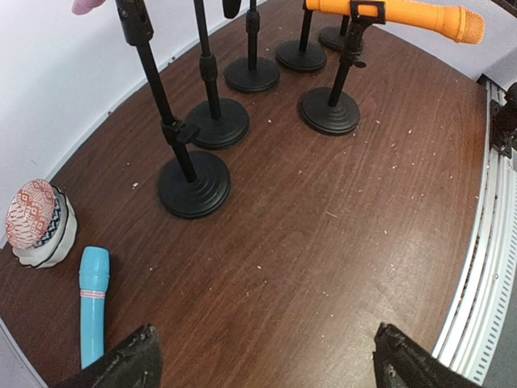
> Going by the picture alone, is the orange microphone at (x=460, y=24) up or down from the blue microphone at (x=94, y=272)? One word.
up
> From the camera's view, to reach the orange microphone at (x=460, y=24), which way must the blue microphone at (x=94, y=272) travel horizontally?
right
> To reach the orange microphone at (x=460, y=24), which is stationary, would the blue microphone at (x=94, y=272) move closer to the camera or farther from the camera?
closer
